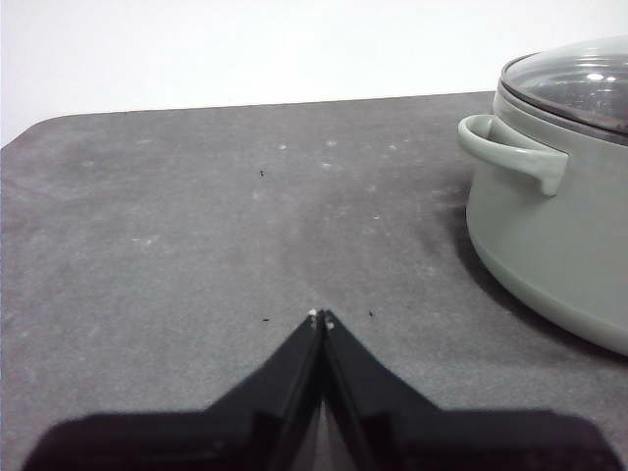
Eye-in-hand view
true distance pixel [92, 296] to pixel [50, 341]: 0.046 m
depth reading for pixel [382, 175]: 0.509 m
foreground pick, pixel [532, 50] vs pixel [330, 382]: pixel [330, 382]
